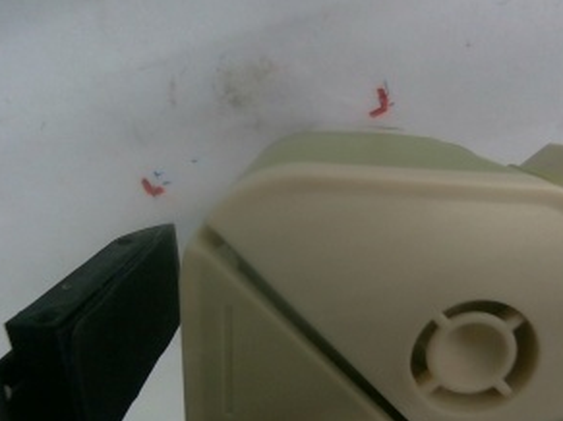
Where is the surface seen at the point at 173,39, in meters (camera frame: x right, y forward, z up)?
(-0.040, 0.164, 0.065)

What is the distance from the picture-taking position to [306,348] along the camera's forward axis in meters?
0.04

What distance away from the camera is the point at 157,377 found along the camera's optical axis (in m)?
0.20

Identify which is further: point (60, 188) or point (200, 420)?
point (60, 188)

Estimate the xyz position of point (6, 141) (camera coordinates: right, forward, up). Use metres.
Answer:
(-0.108, 0.179, 0.027)

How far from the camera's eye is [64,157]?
179 mm

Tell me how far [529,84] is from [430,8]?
0.05 meters

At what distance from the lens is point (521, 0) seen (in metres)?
0.15

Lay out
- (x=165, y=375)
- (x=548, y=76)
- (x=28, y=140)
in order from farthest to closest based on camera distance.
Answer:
(x=165, y=375), (x=28, y=140), (x=548, y=76)

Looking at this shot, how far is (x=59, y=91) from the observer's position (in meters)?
0.17

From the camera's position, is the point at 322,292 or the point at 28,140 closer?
the point at 322,292

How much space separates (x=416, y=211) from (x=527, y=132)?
146 millimetres

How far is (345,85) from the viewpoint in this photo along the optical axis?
16.3 centimetres

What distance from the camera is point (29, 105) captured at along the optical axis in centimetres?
17.5

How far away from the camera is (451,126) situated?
0.16m

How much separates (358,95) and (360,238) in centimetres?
12.7

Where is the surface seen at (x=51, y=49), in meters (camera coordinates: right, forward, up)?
(-0.086, 0.169, 0.061)

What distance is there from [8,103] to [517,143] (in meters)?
0.20

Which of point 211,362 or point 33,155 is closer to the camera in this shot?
point 211,362

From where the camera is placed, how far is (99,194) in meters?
0.18

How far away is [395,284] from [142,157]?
14.8 centimetres

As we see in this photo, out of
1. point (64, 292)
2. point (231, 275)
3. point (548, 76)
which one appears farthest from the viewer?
point (548, 76)
